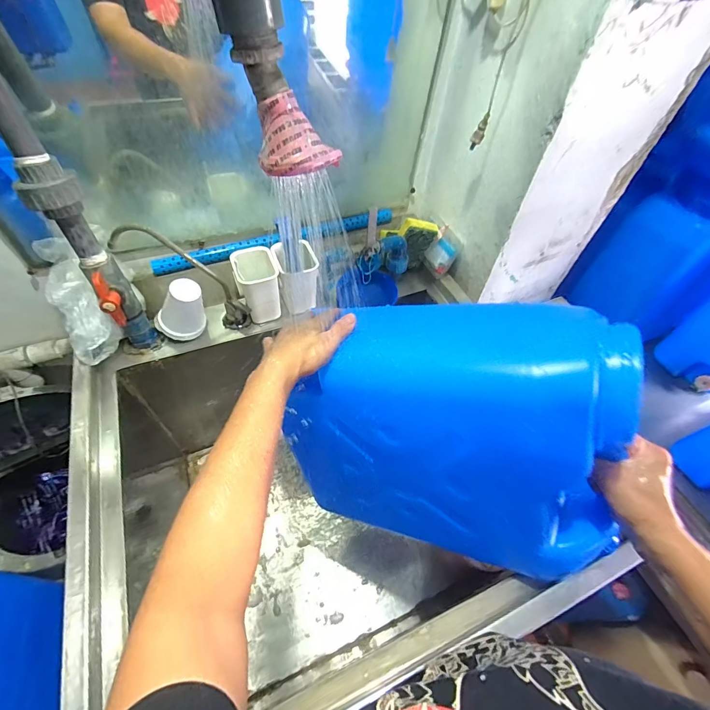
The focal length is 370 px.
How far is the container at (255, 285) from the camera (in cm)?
67.9
